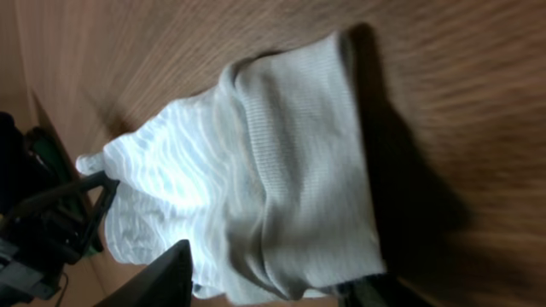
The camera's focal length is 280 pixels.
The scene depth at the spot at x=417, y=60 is 6.1 cm.
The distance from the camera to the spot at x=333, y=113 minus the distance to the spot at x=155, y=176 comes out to -10.2 cm.
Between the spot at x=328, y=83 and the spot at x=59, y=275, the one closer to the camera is the spot at x=328, y=83.
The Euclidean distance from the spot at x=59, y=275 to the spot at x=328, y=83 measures 29.3 cm.
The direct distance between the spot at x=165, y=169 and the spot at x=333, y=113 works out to 12.0 cm.
